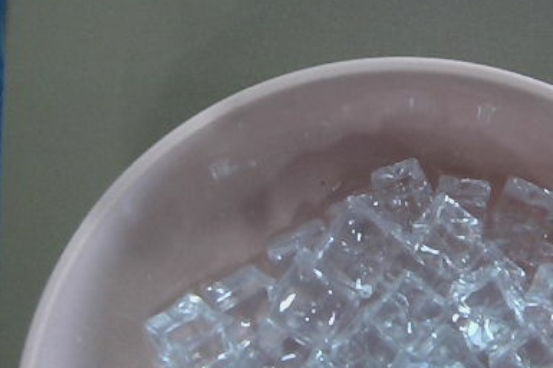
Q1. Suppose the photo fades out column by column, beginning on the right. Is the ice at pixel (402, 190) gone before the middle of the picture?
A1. Yes.

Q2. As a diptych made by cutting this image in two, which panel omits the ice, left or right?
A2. Left.

